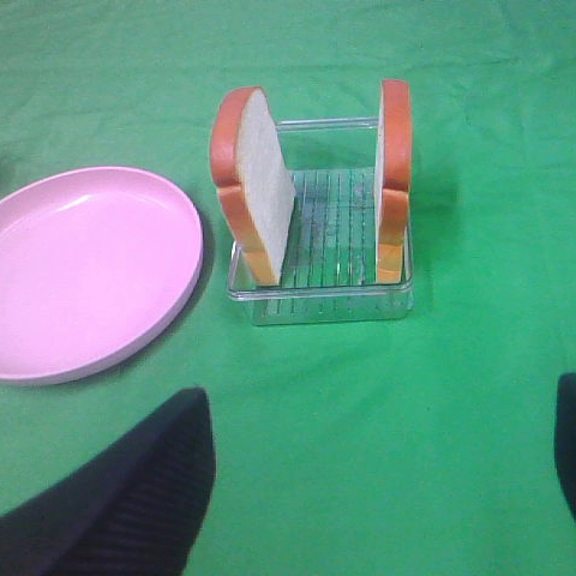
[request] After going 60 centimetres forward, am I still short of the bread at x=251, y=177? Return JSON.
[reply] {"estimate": false}
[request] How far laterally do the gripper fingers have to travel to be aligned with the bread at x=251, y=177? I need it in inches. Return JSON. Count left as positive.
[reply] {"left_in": 3.1}
